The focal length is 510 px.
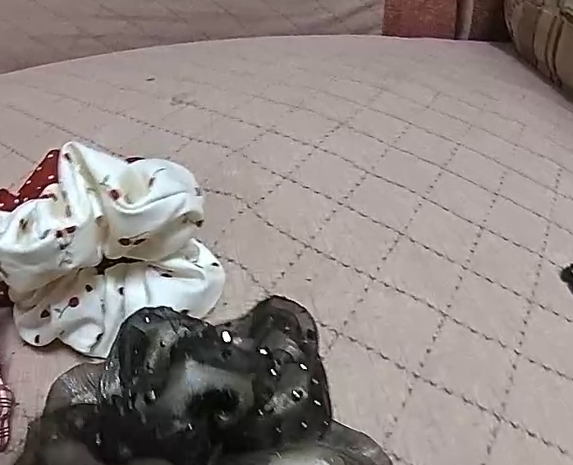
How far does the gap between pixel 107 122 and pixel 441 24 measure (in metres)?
0.399

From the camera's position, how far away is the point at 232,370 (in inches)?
4.48

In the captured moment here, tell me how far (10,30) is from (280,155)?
356mm

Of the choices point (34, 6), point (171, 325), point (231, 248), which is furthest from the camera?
point (34, 6)

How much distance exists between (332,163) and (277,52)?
7.79 inches

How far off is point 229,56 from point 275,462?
0.374m

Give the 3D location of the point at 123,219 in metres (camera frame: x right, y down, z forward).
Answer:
(-0.046, -0.005, 0.140)

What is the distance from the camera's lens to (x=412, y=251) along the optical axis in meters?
0.225

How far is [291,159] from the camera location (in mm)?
278

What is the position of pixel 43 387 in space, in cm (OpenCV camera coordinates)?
(-8.8, 5.4, 16.1)

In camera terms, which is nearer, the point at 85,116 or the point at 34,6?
the point at 85,116

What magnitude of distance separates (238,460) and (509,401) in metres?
0.109

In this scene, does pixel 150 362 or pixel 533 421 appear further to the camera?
pixel 533 421

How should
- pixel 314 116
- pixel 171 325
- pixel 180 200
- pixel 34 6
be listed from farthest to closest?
pixel 34 6, pixel 314 116, pixel 180 200, pixel 171 325

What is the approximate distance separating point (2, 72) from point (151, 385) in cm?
48.3

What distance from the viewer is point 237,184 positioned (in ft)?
0.845

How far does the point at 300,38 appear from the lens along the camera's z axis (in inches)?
18.56

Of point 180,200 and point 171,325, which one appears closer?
point 171,325

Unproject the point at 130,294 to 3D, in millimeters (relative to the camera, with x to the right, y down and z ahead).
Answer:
(-53, 21, 166)

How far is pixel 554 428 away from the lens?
15.5cm

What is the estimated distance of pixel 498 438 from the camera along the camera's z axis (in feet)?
0.499

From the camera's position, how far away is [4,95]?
0.371 metres

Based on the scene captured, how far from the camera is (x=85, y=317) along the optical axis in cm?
16.0
